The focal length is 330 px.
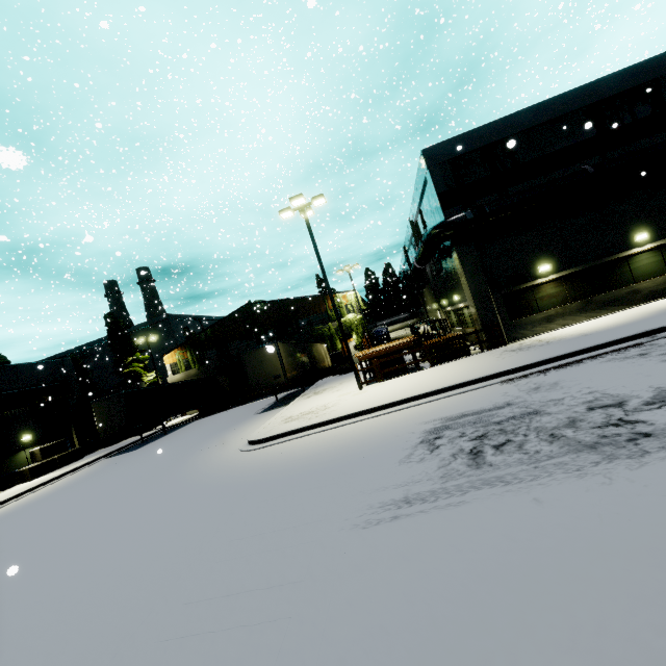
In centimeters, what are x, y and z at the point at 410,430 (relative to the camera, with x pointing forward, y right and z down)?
(912, 212, 267)

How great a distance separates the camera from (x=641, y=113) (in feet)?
52.5

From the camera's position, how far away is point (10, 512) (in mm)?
15383

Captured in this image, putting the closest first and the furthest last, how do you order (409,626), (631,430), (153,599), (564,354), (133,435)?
(409,626), (153,599), (631,430), (564,354), (133,435)

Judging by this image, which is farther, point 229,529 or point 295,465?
point 295,465

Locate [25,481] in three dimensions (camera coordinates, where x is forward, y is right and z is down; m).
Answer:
(22.41, -20.69, 9.98)

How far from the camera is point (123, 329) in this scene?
39312 mm

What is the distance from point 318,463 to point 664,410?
718cm

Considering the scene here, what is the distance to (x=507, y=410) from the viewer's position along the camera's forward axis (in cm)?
828

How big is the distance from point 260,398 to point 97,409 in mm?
18273

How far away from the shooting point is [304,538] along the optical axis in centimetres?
545

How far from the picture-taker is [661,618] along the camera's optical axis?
8.73 ft

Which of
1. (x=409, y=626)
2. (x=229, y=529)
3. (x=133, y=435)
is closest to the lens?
(x=409, y=626)

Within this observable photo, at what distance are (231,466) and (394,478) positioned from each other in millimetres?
6762

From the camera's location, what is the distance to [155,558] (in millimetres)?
6438

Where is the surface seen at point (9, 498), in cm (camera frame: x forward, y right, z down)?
(1814, -1760, 904)

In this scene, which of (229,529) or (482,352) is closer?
(229,529)

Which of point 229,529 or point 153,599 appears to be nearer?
point 153,599

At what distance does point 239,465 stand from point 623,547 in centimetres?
996

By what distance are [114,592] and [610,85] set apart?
25.7 m

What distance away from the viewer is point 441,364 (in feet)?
54.1

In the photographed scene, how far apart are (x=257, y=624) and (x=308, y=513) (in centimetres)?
234

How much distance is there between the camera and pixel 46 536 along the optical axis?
10055mm
